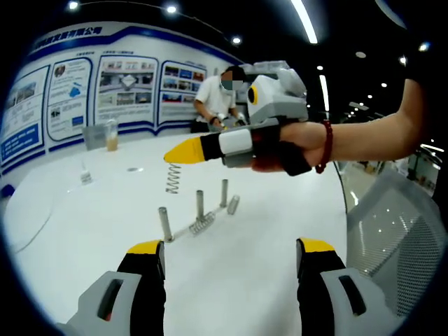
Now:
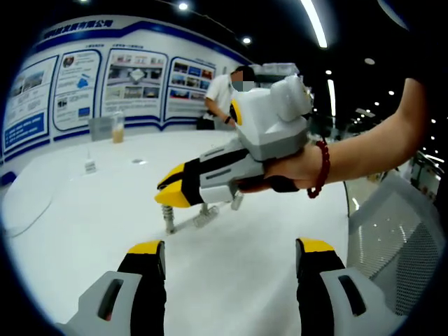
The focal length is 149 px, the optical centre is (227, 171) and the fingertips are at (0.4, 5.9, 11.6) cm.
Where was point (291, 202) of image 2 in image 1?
[289, 202]
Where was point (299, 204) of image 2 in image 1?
[297, 203]
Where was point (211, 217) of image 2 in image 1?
[208, 224]
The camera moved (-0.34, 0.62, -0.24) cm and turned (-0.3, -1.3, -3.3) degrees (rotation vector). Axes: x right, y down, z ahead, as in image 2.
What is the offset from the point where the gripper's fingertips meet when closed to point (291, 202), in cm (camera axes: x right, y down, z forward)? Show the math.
Same point in image 1: (289, 202)
Lens distortion: small
With the camera's turn undone = (289, 202) rotated by (0.3, 1.3, 3.3) degrees = (291, 205)
Shift in y = 205 - 202 = 3 px, too small to triangulate
Depth by eye ≈ 32.1 cm
Right of the camera ≈ 15.0 cm
Down from the camera ≈ 7.3 cm
Offset = (right, down, depth) - fingertips = (15.0, 7.3, 32.1) - (0.4, 5.9, 11.6) = (14.6, 1.4, 20.5) cm
Would closing now pinch that exact spot? no
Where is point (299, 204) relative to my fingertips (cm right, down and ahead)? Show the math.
Same point in image 1: (297, 203)
Lens distortion: small
With the camera's turn undone = (297, 203) rotated by (0.3, 1.3, 3.3) degrees = (299, 207)
Shift in y = 207 - 204 = 3 px, too small to triangulate
Depth by eye ≈ 31.7 cm
Right of the camera ≈ 17.1 cm
Down from the camera ≈ 7.7 cm
Offset = (right, down, depth) - fingertips = (17.1, 7.7, 31.7) - (0.4, 5.9, 11.6) = (16.7, 1.8, 20.1) cm
Would closing now pinch that exact spot? no
